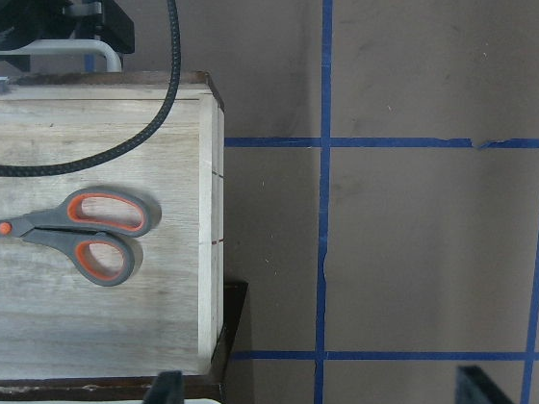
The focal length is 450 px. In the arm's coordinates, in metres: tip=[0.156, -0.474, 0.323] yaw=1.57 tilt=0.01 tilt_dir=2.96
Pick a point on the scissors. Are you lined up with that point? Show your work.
Scissors: pixel (62, 228)
Where the gripper would land: (296, 239)
Gap right in the picture: about -0.192 m
Gap up in the picture: about 0.033 m
Picture right, in the arm's axes = (cos(yaw), sin(yaw)) = (cos(1.57), sin(1.57)) = (0.001, 1.000)
Picture up, in the arm's axes = (-sin(yaw), cos(yaw)) = (-1.000, 0.001)
Move = gap right * picture right + gap up * picture up = -0.192 * (0.001, 1.000) + 0.033 * (-1.000, 0.001) = (-0.033, -0.192) m
Goal = tip + move = (0.156, -0.474) + (-0.033, -0.192) = (0.123, -0.666) m
Length of the move = sqrt((-0.033)^2 + (-0.192)^2) = 0.195 m
Lined up (within 0.02 m)? 0.195 >= 0.02, so no
